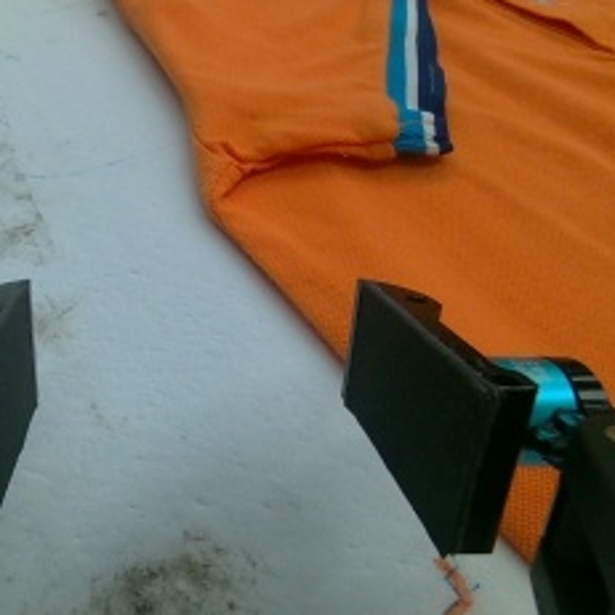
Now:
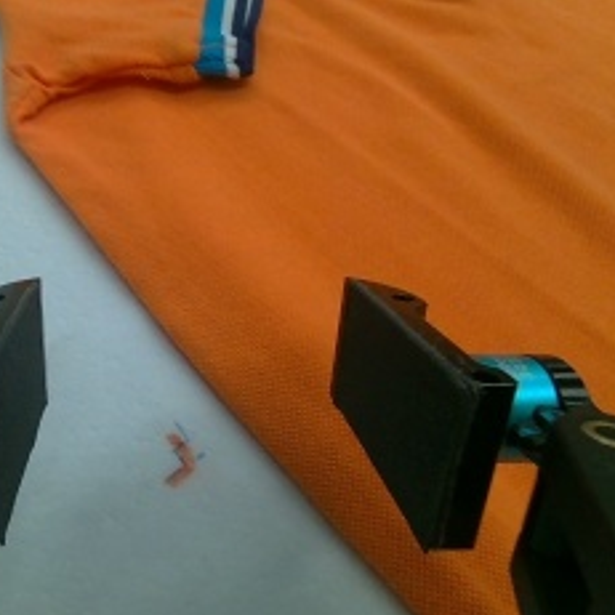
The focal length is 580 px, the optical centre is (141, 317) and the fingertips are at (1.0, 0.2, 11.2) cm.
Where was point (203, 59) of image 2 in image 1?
[402, 137]
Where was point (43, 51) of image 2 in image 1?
[236, 127]
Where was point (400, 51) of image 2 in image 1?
[601, 124]
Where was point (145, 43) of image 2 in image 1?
[342, 121]
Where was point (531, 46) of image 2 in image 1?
out of view
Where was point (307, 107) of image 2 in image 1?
[513, 186]
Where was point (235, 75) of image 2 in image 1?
[434, 153]
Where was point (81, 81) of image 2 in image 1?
[274, 157]
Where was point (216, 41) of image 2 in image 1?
[413, 117]
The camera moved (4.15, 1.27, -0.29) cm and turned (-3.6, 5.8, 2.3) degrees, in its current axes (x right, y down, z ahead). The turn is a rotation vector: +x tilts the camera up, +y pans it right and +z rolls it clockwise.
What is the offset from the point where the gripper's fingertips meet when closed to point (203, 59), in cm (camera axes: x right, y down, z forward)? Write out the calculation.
Match in image 1: (402, 137)
Lens distortion: small
With the camera's turn undone = (402, 137) rotated by (3.6, -5.8, -2.3) degrees = (331, 95)
Shift in x = 331 - 203 = 128 px
Pixels from centre = 331 - 141 = 190 px
Depth = (focal length * move right - pixels from centre * move ahead) / shift = (580 * 4.15 - 190 * (-0.29)) / 128 = (2407 - (-55.1)) / 128 = 2462.1 / 128 = 19.2 cm
Right of the camera = (x - centre x) * depth / focal length = (203 - 141) * 19.2 / 580 = 2.1 cm
Down from the camera = (y - centre y) * depth / focal length = (59 - 317) * 19.2 / 580 = -8.5 cm
From the fingertips = (right, down, depth) - fingertips = (2.1, -8.5, 19.2) - (1.0, 0.2, 11.2) = (1.1, -8.7, 8.0) cm
Between the fingers? no
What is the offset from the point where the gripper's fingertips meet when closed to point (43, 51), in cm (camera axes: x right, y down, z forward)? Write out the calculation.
Match in image 1: (236, 127)
Lens distortion: small
With the camera's turn undone = (236, 127) rotated by (3.6, -5.8, -2.3) degrees = (169, 85)
Shift in x = 169 - 43 = 126 px
Pixels from centre = 169 - 141 = 28 px
Depth = (focal length * move right - pixels from centre * move ahead) / shift = (580 * 4.15 - 28 * (-0.29)) / 126 = (2407 - (-8.12)) / 126 = 2415.12 / 126 = 19.2 cm
Right of the camera = (x - centre x) * depth / focal length = (43 - 141) * 19.2 / 580 = -3.2 cm
Down from the camera = (y - centre y) * depth / focal length = (51 - 317) * 19.2 / 580 = -8.8 cm
From the fingertips = (right, down, depth) - fingertips = (-3.2, -8.8, 19.2) - (1.0, 0.2, 11.2) = (-4.2, -9.0, 8.0) cm
Between the fingers? no
